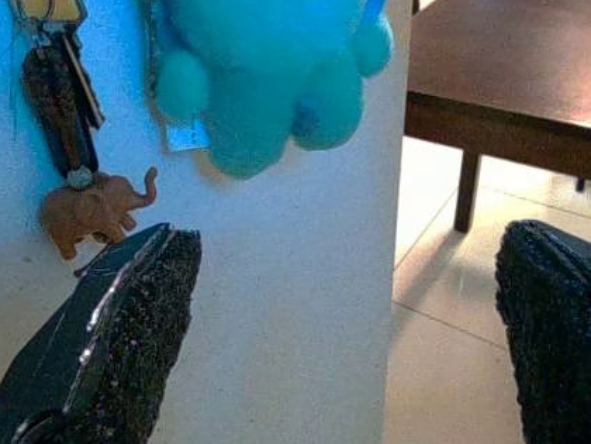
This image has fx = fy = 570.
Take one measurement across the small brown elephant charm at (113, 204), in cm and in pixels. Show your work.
Real span ≈ 3.7 cm
Edges: (46, 231), (157, 187)
Span in pixels = √((157 - 46)² + (231 - 187)²) = 119 px
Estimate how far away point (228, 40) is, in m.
0.170
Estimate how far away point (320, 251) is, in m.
0.323
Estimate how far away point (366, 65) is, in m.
0.190
